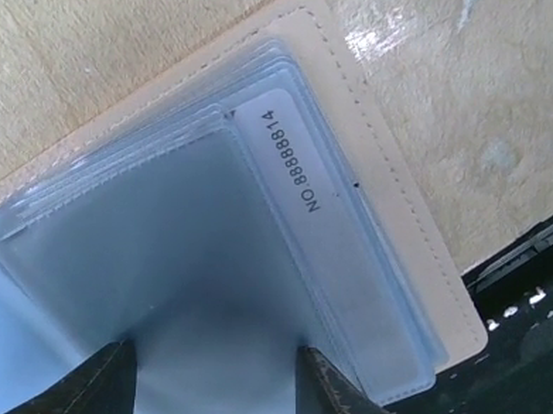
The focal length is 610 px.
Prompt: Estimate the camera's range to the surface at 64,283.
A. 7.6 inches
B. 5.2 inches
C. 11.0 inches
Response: B

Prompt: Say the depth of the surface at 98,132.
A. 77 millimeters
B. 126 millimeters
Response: B

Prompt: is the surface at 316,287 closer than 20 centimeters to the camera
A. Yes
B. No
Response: A

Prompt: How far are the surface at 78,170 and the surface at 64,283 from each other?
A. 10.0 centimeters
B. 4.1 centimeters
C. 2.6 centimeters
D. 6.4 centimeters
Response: C

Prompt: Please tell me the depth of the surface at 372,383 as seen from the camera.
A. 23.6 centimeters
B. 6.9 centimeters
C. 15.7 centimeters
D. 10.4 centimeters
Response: C

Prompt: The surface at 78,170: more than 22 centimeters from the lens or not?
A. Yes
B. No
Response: B

